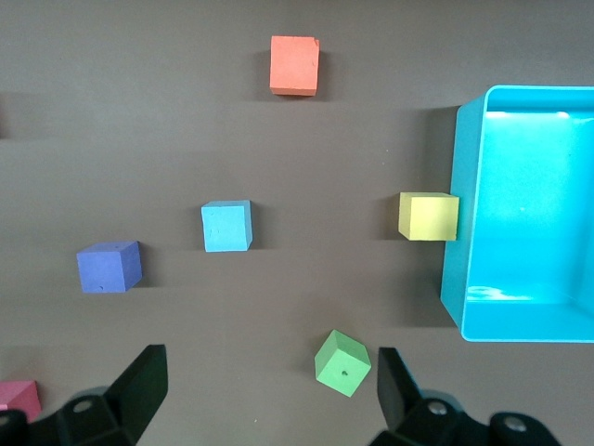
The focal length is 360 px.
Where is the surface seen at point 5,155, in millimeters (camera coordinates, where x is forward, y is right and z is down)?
(527, -436, -102)

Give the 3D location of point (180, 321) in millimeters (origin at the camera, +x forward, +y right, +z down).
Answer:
(579, -192, 158)

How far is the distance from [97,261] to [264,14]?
0.41m

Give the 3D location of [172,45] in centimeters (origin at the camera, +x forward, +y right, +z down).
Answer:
(49.4, -17.6, -24.7)

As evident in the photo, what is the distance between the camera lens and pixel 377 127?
20.27 inches

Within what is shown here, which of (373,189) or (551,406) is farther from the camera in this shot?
(551,406)

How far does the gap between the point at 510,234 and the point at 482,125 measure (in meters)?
0.21

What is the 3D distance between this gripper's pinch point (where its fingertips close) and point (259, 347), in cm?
45.0

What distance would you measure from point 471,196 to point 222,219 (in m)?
0.32

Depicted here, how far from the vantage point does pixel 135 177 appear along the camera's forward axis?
0.53 meters

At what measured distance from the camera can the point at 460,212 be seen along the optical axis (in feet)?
1.58

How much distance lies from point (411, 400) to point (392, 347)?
50.8cm

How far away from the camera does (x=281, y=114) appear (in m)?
0.51

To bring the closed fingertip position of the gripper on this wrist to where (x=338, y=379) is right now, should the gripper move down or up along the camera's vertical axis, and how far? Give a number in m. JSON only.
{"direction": "down", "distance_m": 0.170}

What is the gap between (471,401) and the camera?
0.61 meters

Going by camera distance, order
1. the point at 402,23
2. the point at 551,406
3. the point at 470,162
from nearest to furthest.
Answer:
the point at 470,162, the point at 402,23, the point at 551,406

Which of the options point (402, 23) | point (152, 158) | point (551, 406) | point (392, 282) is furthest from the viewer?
point (551, 406)

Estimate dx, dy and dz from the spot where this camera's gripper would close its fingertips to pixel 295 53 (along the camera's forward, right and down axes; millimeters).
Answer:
(277, 6, -270)

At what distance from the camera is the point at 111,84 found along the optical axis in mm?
505

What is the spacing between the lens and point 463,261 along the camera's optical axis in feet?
1.53

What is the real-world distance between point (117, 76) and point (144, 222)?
8.31 inches

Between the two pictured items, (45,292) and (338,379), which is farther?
(45,292)

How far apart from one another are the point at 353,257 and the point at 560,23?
42.9 centimetres

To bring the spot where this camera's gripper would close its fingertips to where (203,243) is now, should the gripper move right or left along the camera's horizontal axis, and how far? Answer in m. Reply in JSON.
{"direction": "left", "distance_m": 0.136}

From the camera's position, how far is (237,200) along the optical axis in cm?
53.8

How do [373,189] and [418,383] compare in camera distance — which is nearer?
[373,189]

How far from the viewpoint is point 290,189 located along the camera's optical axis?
0.53m
